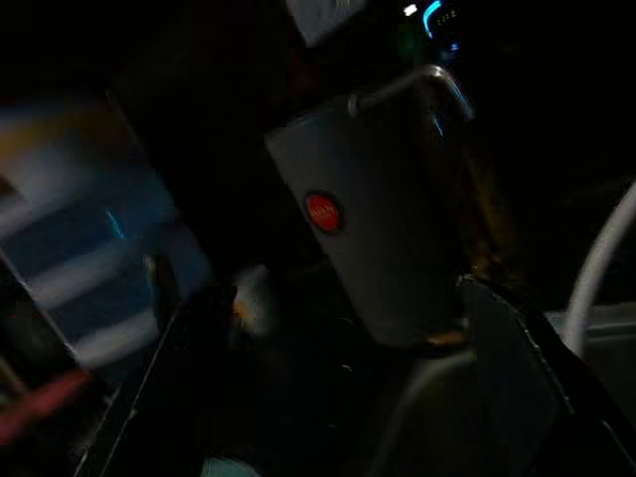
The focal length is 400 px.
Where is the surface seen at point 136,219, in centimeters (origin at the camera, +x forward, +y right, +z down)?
(57.7, -25.8, -2.0)

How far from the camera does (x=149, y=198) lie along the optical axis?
59.3 centimetres

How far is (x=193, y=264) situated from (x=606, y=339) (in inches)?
20.58

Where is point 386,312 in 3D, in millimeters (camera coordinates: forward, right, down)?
(377, 65, 74)

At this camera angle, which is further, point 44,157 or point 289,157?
point 44,157

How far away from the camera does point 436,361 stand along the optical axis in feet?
1.310

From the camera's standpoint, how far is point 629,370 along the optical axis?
0.313 meters

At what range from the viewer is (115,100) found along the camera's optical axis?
567mm

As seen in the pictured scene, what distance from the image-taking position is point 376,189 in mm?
330

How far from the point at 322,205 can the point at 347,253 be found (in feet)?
0.166

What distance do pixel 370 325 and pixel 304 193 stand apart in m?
0.155

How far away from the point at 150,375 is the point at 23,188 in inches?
22.26

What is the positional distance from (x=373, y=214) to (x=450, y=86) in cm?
13.1

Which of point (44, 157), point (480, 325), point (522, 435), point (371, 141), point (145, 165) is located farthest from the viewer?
point (145, 165)

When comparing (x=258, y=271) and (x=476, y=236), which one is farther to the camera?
(x=258, y=271)

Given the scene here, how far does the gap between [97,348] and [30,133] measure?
0.293 metres

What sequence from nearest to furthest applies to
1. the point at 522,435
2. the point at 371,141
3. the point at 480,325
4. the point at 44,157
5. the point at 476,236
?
the point at 522,435 → the point at 480,325 → the point at 371,141 → the point at 476,236 → the point at 44,157

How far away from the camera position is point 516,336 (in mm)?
79

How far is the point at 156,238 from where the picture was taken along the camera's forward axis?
0.582 m

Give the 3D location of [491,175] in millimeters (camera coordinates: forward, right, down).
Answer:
(361, 158, -52)

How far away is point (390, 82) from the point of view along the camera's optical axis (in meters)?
0.254

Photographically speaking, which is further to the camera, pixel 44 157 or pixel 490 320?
pixel 44 157

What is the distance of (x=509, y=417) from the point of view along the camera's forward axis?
7.9 cm
